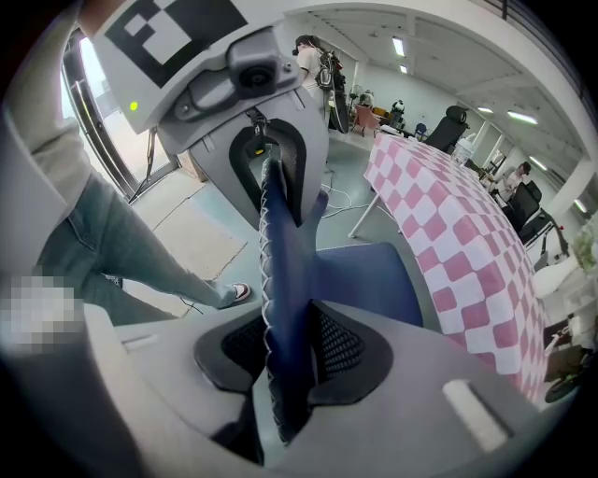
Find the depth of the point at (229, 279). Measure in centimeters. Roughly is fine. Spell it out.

Eighty-six centimetres

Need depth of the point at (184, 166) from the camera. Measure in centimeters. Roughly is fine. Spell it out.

One hundred fifty-seven centimetres

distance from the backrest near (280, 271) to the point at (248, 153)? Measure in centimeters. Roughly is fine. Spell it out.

Two hundred seven centimetres

